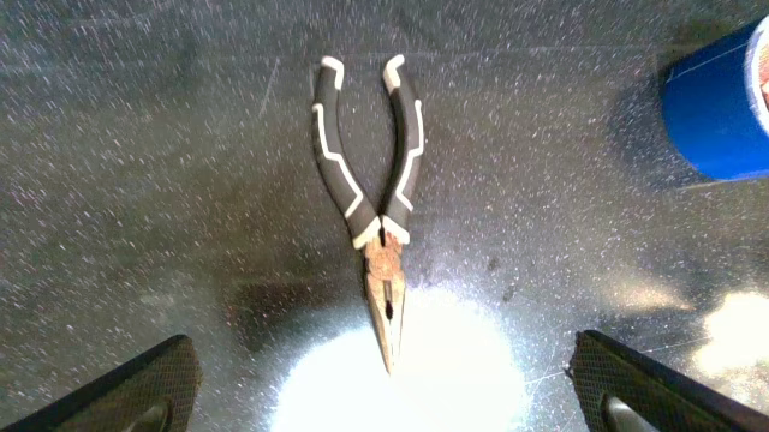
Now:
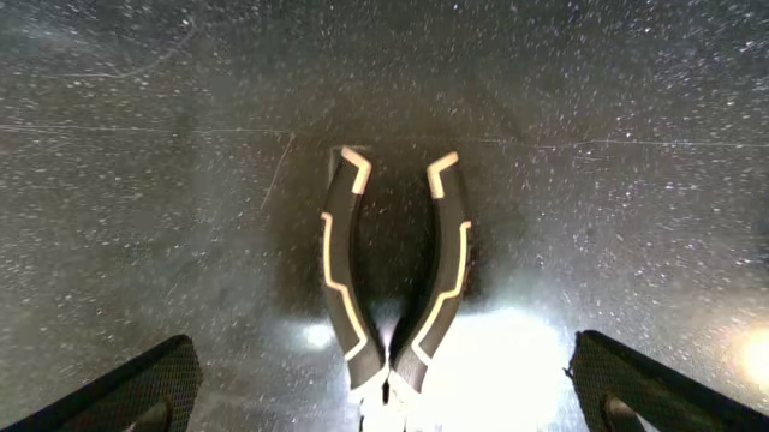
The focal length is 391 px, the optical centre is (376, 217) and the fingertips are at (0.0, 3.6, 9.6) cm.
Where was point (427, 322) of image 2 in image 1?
[403, 175]
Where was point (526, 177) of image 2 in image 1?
[450, 77]
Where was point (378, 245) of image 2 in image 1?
[355, 135]
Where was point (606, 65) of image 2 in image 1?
[486, 2]
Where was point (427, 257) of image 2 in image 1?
[393, 139]
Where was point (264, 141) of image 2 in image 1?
[255, 65]
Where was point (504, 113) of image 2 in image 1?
[428, 36]
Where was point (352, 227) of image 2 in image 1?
[337, 116]
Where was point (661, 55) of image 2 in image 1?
out of view
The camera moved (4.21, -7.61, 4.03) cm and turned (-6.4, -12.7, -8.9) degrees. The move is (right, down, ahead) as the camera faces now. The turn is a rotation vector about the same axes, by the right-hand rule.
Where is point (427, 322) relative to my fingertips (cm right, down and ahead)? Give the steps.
Match in image 1: (403, 175)
Lens distortion: small
Without the rotation = (403, 175) rotated by (6.4, 12.7, 8.9) degrees = (504, 139)
Disparity in y = 139 − 322 = -183 px
Pixels from centre = 139 − 217 = -78 px
Depth = (focal length × move down − pixels from centre × move ahead) ÷ disparity = (391 × (-7.61) − (-78) × 4.03) ÷ (-183) = (-2975.51 − (-314.34)) ÷ (-183) = -2661.17 ÷ (-183) = 14.5 cm
Right of the camera = (x − centre x) × depth ÷ focal length = (427 − 376) × 14.5 ÷ 391 = 1.9 cm
Down from the camera = (y − centre y) × depth ÷ focal length = (322 − 217) × 14.5 ÷ 391 = 3.9 cm
From the fingertips = (right, down, depth) − fingertips = (1.9, 3.9, 14.5) − (0.0, 3.6, 9.6) = (1.9, 0.3, 4.9) cm
Would closing now pinch that exact spot? no
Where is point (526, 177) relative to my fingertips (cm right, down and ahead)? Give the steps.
Match in image 1: (450, 77)
Lens distortion: small
Without the rotation = (450, 77) rotated by (6.4, 12.7, 8.9) degrees = (579, 34)
Disparity in y = 34 − 177 = -143 px
Pixels from centre = 34 − 217 = -183 px
Depth = (focal length × move down − pixels from centre × move ahead) ÷ disparity = (391 × (-7.61) − (-183) × 4.03) ÷ (-143) = (-2975.51 − (-737.49)) ÷ (-143) = -2238.02 ÷ (-143) = 15.7 cm
Right of the camera = (x − centre x) × depth ÷ focal length = (526 − 376) × 15.7 ÷ 391 = 6.0 cm
Down from the camera = (y − centre y) × depth ÷ focal length = (177 − 217) × 15.7 ÷ 391 = -1.6 cm
From the fingertips = (right, down, depth) − fingertips = (6.0, -1.6, 15.7) − (0.0, 3.6, 9.6) = (6.0, -5.2, 6.1) cm
Would closing now pinch that exact spot? no
